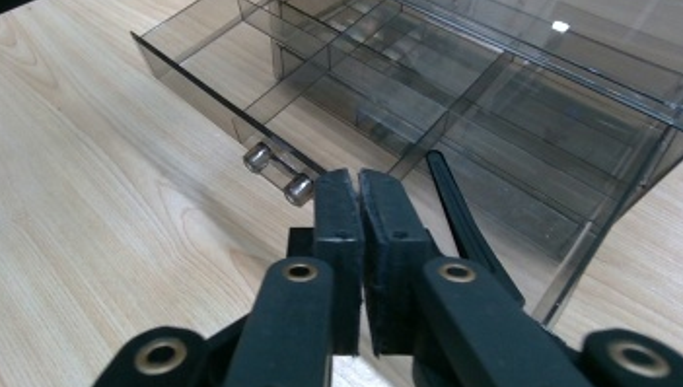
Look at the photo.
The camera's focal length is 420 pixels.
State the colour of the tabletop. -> light wood beige
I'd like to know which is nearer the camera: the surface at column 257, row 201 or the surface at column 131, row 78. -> The surface at column 257, row 201
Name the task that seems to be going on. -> opening or closing a drawer
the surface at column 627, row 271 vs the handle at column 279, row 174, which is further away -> The surface at column 627, row 271
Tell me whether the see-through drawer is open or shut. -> The drawer is open.
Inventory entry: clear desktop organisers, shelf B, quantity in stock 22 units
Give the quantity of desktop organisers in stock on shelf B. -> 22 units
